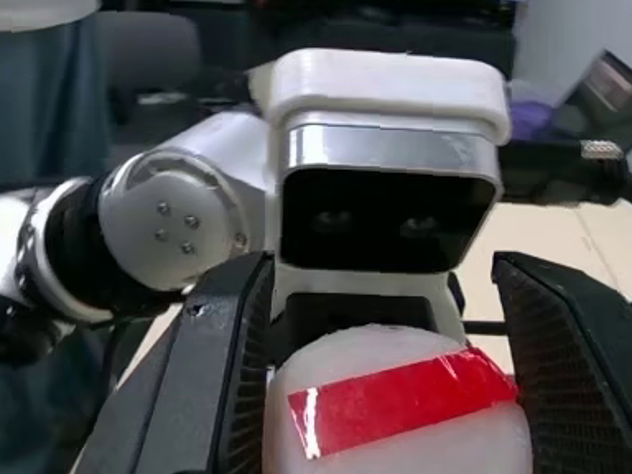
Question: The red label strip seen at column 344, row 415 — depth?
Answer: 3.5 inches from the camera.

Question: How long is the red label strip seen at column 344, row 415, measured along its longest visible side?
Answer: It measures roughly 1.2 inches.

